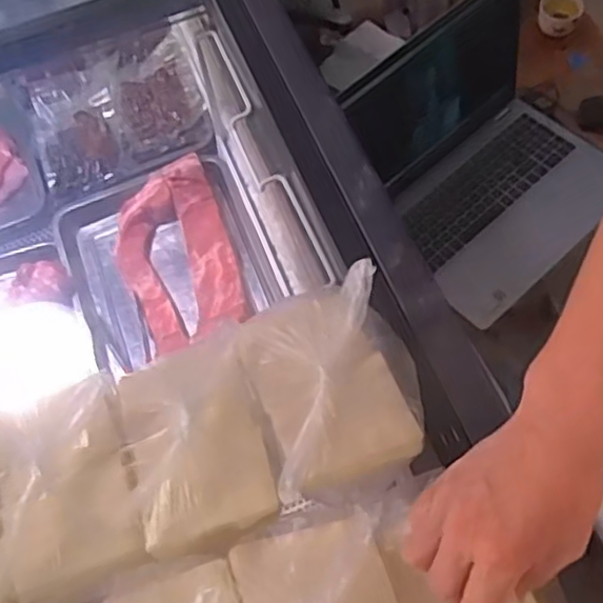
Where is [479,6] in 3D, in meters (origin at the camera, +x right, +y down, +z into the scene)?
(0.254, -0.419, 0.999)

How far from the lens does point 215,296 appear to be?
1.042m

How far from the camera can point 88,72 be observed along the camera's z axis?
126.9 cm

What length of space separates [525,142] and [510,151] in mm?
31

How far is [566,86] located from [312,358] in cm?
101.6

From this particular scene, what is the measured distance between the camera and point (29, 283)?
3.385ft

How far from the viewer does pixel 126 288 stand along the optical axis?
42.92 inches

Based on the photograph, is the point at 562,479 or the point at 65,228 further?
the point at 65,228

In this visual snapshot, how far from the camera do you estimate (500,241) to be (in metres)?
1.062

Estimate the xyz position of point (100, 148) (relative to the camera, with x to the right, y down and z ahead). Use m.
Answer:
(-0.327, -0.248, 1.137)

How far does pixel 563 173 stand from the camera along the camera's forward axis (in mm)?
1114

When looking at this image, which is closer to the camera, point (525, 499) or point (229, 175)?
point (525, 499)

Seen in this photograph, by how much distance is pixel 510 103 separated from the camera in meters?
1.185

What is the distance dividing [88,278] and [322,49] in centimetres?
55.7

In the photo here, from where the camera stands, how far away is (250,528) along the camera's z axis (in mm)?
527

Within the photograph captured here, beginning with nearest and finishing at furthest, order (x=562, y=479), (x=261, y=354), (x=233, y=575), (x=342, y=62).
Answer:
(x=562, y=479), (x=233, y=575), (x=261, y=354), (x=342, y=62)

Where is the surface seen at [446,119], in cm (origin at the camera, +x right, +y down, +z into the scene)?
(23.1, -28.8, 110.6)

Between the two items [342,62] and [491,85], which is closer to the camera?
[491,85]

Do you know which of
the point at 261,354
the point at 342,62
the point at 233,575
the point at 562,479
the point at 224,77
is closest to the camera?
the point at 562,479

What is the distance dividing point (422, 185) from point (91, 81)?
64.0 cm

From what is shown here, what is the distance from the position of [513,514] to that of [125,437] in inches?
12.15

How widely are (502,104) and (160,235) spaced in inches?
24.16

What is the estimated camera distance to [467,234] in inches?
42.30
